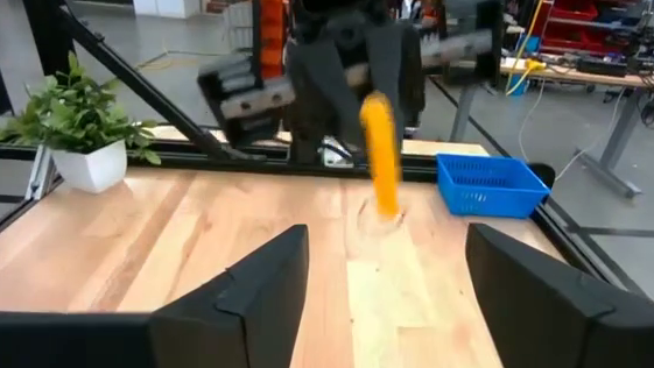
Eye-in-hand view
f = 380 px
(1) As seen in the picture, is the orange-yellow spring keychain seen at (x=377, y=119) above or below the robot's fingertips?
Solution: above
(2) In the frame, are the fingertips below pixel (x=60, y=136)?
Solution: yes
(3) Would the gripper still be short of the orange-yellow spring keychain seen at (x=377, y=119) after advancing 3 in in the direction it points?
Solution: no
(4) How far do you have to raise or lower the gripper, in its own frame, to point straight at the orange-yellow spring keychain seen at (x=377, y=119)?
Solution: up by 0.8 in
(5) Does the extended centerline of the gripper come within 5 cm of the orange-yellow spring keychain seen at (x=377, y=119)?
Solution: yes
